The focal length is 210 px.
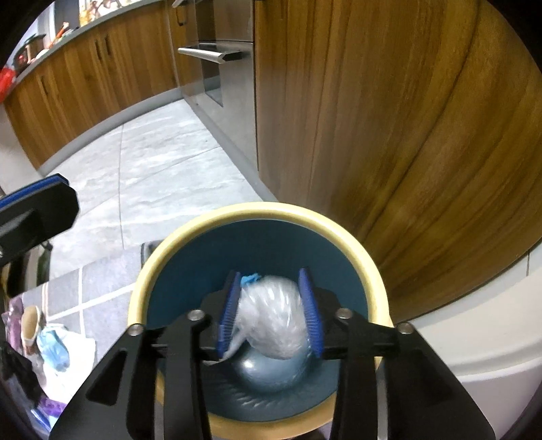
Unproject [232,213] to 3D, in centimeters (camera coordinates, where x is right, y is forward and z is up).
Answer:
(-4.8, 25.7, 1.3)

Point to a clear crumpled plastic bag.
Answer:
(274, 325)

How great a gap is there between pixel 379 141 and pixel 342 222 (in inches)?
5.55

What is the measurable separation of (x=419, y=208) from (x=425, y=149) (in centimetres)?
5.9

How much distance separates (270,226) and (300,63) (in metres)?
0.218

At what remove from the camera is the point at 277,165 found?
1.303ft

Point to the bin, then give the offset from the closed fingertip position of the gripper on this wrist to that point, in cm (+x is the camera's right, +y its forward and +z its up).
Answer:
[203, 223], offset (-8.4, 12.0, 3.6)

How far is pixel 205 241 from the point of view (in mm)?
256

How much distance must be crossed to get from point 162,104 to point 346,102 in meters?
1.350

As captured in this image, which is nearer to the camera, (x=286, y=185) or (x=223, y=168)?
(x=286, y=185)

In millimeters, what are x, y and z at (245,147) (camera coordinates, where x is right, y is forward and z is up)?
(-67, 507, 194)

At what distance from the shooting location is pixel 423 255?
0.578ft

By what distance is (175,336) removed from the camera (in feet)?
0.205

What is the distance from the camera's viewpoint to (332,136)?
229 millimetres

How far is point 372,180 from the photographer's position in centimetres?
20.7

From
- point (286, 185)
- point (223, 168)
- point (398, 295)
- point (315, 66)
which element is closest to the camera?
point (315, 66)

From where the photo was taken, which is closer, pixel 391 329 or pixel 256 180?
pixel 391 329

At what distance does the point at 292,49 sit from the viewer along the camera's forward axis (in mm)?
199

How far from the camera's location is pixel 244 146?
510 millimetres
